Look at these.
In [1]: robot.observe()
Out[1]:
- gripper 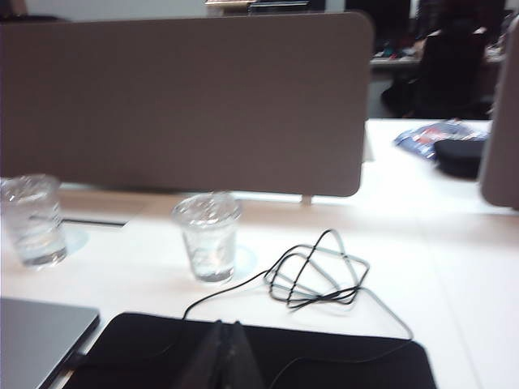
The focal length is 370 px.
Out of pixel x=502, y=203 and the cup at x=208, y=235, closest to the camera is the cup at x=208, y=235.
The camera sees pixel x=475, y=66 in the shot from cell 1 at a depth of 268.0 cm.
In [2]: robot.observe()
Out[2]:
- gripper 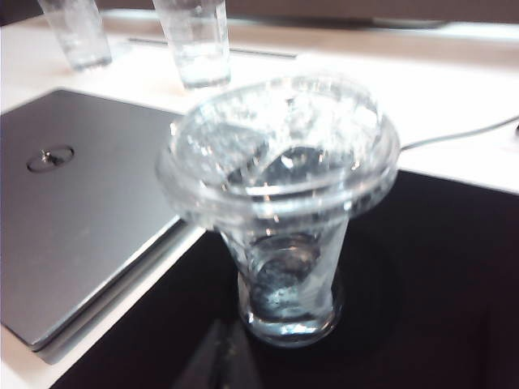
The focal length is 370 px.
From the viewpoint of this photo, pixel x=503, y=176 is 27.7 cm away.
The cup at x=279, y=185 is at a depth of 11.4 cm.
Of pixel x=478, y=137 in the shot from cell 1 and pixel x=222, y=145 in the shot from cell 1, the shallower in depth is pixel x=222, y=145 in the shot from cell 1.
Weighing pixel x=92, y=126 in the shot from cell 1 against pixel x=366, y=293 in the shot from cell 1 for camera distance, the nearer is pixel x=366, y=293 in the shot from cell 1.
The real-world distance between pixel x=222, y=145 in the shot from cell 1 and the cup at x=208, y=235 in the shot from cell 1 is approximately 27.3 cm.
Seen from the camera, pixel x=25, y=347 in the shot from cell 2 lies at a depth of 20.4 cm.
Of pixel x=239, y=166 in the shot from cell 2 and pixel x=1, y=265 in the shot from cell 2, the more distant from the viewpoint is pixel x=1, y=265 in the shot from cell 2.
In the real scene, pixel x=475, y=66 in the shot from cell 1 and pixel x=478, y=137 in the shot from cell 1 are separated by 214.4 cm, point to point.
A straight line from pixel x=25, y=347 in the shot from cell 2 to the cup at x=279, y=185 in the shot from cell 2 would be 18.6 cm long.
